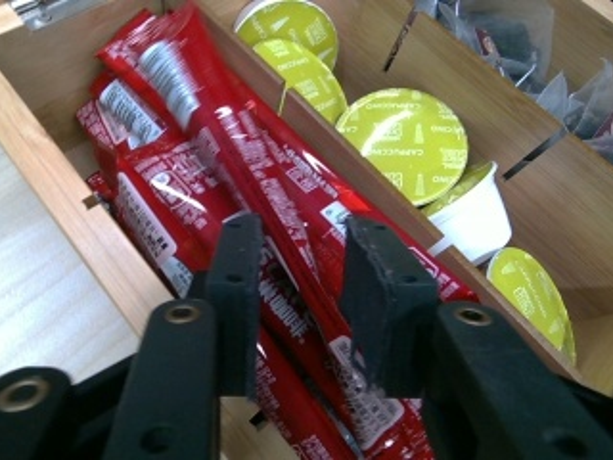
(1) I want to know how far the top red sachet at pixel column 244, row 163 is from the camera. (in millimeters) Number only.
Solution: 124
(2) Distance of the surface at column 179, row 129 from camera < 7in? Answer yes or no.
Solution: yes
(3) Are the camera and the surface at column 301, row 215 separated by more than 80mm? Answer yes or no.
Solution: yes
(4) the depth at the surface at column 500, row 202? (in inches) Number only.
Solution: 6.6
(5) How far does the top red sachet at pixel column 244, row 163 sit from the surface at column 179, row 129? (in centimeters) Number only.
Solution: 2.9
